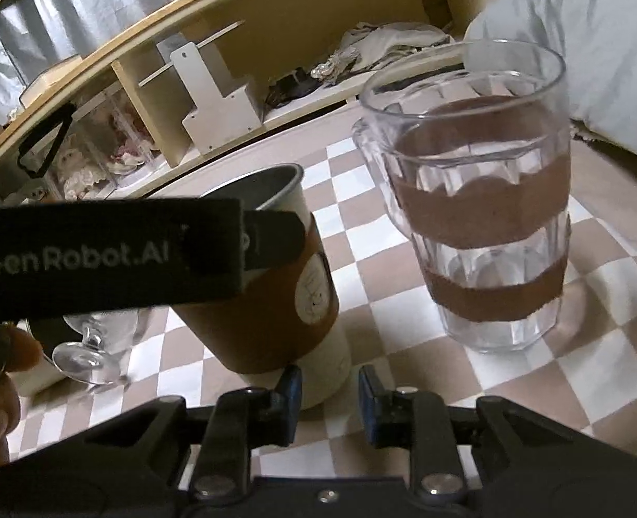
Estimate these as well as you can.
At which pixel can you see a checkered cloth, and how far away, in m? (584, 384), 0.143 m
